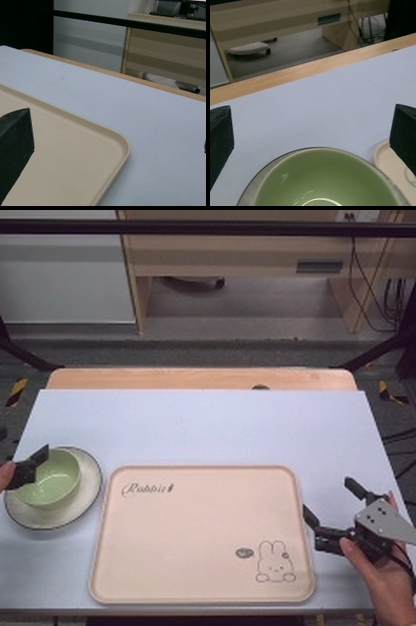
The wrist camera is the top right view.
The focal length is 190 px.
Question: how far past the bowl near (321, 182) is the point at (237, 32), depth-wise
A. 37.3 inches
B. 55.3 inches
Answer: A.

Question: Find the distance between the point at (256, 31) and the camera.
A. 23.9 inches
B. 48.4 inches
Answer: B.

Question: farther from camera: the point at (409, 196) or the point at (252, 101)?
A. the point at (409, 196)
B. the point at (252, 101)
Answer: B.

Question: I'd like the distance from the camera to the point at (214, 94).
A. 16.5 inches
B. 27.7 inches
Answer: A.

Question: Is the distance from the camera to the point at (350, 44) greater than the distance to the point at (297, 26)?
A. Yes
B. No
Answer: A.

